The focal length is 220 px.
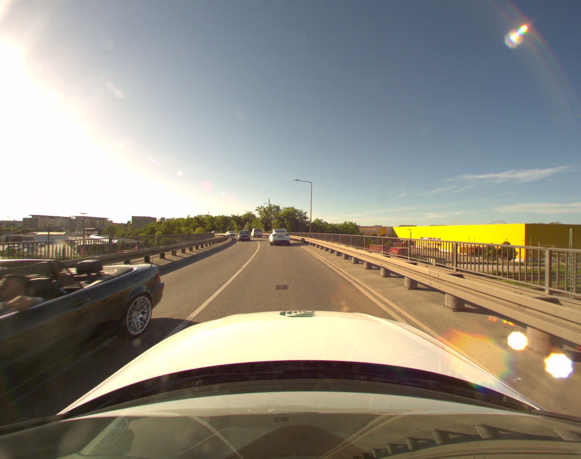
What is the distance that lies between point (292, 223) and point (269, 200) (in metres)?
13.0

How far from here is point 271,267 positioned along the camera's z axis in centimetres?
870

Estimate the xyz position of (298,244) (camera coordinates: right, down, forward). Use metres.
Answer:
(0.36, 1.57, 21.27)

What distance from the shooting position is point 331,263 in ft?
31.5

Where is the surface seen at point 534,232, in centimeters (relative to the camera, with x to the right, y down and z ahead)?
(8369, 164, 7568)

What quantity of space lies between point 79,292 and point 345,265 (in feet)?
25.3

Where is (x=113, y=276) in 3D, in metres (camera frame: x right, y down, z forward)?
(-2.64, 0.69, 3.16)

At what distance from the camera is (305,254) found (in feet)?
44.2

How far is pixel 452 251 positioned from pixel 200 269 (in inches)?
365

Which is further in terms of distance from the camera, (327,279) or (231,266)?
(231,266)

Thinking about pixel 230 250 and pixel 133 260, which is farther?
pixel 230 250

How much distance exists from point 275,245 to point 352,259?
39.4ft

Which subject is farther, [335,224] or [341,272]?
[335,224]

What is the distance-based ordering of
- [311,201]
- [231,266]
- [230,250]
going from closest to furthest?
[231,266]
[230,250]
[311,201]

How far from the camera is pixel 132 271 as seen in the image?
11.5 ft

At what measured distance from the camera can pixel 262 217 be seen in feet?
220

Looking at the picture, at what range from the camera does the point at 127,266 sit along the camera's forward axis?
3.49 metres

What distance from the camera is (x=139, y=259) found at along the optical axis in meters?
3.93

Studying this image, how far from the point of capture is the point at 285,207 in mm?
71645

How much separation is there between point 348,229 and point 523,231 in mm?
61804

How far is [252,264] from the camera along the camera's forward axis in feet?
31.5

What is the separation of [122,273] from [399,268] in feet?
17.7

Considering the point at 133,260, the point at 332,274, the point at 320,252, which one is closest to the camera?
the point at 133,260
